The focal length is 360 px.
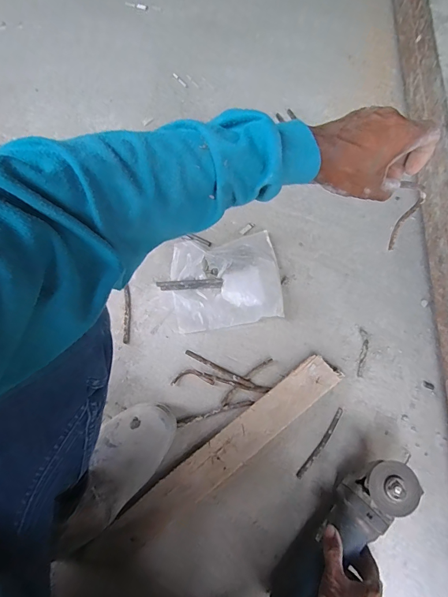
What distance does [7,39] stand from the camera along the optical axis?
0.810 metres

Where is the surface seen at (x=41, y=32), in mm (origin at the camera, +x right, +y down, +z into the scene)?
(-424, -619, 833)

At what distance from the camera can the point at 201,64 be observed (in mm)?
805

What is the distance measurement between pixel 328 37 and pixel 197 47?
0.311 meters

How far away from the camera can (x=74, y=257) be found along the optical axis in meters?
0.218

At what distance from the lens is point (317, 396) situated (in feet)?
1.960

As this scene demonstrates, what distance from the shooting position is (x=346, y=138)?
0.308 m

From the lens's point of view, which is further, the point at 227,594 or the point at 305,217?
the point at 305,217

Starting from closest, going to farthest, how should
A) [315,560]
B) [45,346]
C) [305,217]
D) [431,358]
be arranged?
[45,346] < [315,560] < [431,358] < [305,217]

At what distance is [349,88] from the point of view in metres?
0.816

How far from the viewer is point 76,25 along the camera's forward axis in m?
0.842

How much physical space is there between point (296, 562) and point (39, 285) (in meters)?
0.538

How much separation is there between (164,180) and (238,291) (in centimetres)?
41.6

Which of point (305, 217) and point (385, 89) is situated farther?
point (385, 89)

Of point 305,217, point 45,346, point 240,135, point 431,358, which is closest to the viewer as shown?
point 45,346

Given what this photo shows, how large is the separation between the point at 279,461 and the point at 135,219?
0.474m

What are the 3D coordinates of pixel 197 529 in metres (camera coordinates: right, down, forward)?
(-0.039, 0.343, 0.531)

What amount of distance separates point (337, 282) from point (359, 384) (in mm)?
190

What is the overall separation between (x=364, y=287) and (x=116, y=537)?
1.896 feet

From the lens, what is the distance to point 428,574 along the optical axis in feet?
1.760

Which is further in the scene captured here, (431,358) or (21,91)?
(21,91)

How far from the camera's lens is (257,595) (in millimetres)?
516

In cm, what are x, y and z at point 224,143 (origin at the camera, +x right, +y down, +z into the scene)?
(0.0, -11.5, 26.5)
